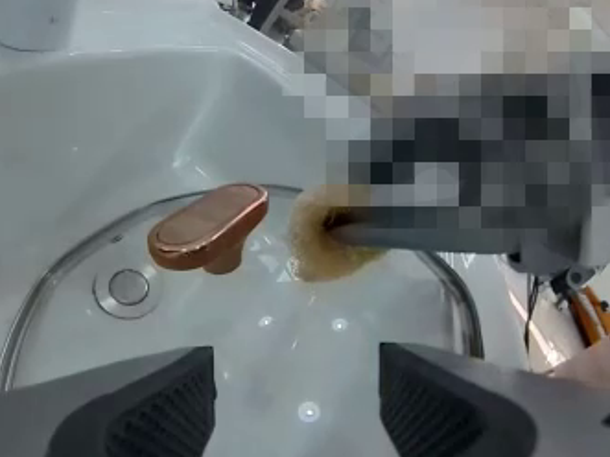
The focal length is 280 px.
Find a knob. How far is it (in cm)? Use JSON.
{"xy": [209, 225], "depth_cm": 12.6}
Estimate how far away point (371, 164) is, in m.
0.15
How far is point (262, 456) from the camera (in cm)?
18.0
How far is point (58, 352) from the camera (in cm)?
16.3
